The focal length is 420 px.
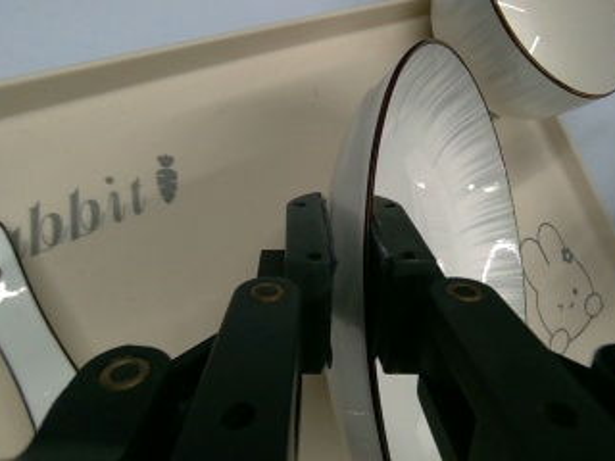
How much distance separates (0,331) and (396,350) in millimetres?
128

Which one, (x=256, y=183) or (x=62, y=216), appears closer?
(x=62, y=216)

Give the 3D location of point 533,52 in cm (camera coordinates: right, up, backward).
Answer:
(14.4, 11.3, -26.2)

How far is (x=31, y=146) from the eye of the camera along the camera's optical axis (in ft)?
0.49

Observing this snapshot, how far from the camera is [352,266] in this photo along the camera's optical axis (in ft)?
0.30

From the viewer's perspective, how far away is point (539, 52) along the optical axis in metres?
0.26

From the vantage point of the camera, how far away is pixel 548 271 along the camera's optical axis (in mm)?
262

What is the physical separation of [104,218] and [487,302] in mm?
137

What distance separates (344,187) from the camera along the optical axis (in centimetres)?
10.2

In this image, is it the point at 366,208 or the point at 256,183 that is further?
the point at 256,183

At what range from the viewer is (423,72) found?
0.16m

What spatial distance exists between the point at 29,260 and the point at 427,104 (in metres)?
0.16

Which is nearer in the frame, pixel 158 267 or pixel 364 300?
pixel 364 300

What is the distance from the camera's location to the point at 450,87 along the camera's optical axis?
0.563ft

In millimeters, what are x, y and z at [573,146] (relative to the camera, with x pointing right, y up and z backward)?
(184, 58, -283)

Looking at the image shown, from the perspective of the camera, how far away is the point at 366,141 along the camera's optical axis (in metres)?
0.10

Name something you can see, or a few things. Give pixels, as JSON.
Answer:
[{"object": "white ribbed plate", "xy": [444, 193]}]
